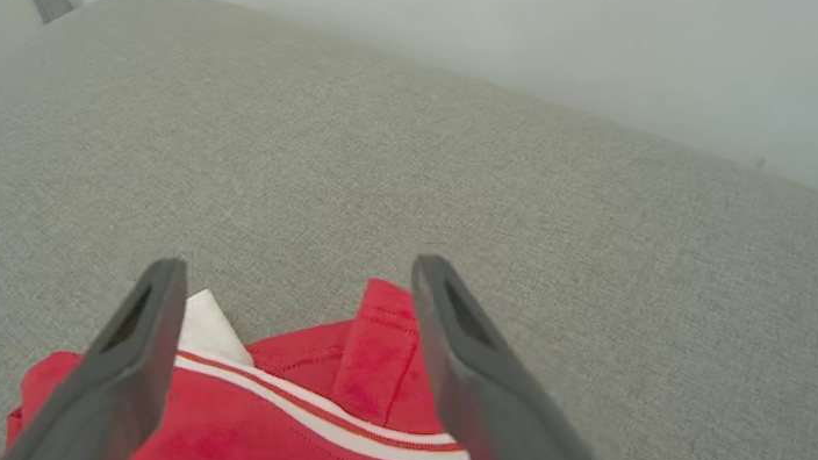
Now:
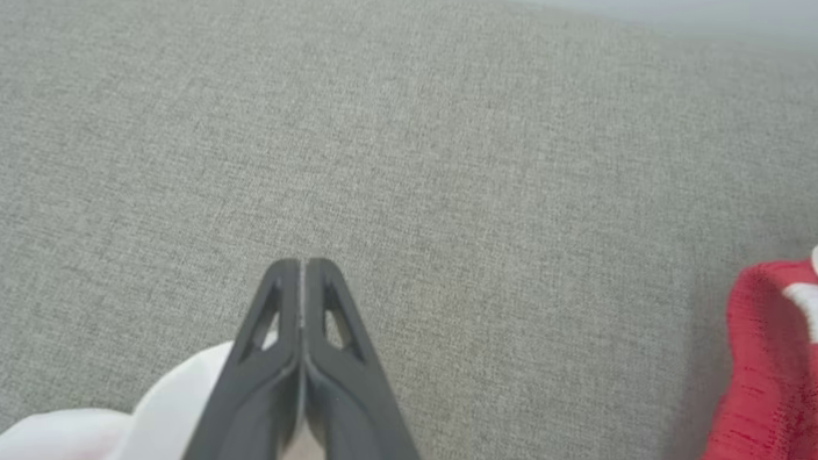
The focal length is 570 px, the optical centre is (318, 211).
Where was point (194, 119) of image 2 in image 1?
[698, 292]
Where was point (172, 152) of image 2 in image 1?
[685, 319]
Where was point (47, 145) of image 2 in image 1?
[564, 281]
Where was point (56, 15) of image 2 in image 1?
[539, 161]
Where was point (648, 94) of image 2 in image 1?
out of view
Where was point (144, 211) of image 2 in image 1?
[672, 369]
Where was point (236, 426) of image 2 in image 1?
on the gripper
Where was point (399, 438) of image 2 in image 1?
on the gripper
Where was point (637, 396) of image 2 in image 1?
out of view
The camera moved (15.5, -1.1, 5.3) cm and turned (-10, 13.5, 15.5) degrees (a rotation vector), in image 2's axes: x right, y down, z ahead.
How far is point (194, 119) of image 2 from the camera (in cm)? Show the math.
In image 1: (698, 292)
Lens distortion: small
With the camera's turn undone = (698, 292) rotated by (10, -13.5, -15.5) degrees = (524, 113)
Shift in x = 524 - 194 = 330 px
Pixels from centre = 524 - 318 = 206 px
Depth = (focal length * move right - pixels from centre * move ahead) / shift = (570 * 15.5 - 206 * 5.3) / 330 = (8835 - 1091.8) / 330 = 7743.2 / 330 = 23.5 cm
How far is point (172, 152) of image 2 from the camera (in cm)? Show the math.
In image 1: (685, 319)
Lens distortion: small
With the camera's turn undone = (685, 319) rotated by (10, -13.5, -15.5) degrees = (518, 140)
Shift in x = 518 - 172 = 346 px
Pixels from centre = 518 - 318 = 200 px
Depth = (focal length * move right - pixels from centre * move ahead) / shift = (570 * 15.5 - 200 * 5.3) / 346 = (8835 - 1060) / 346 = 7775 / 346 = 22.5 cm
